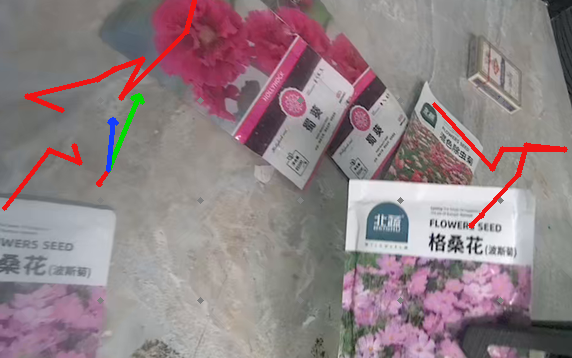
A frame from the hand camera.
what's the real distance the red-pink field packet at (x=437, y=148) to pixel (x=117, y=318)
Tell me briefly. approx 32.6 cm
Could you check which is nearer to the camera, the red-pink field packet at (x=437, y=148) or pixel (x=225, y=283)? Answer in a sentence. Pixel (x=225, y=283) is in front.
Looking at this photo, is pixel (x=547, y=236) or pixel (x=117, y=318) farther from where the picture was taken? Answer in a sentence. Pixel (x=547, y=236) is the more distant one.
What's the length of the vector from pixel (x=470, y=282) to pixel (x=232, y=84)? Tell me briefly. Roughly 22.7 cm in a straight line.
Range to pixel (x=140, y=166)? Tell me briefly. About 30.1 cm.
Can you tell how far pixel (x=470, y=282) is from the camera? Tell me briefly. Estimated at 22.3 cm.
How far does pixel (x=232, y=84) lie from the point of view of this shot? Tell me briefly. Maybe 34.5 cm.
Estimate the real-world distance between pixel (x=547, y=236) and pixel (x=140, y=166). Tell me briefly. Close to 47.9 cm.
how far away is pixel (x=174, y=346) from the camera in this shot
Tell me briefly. Close to 27.8 cm.
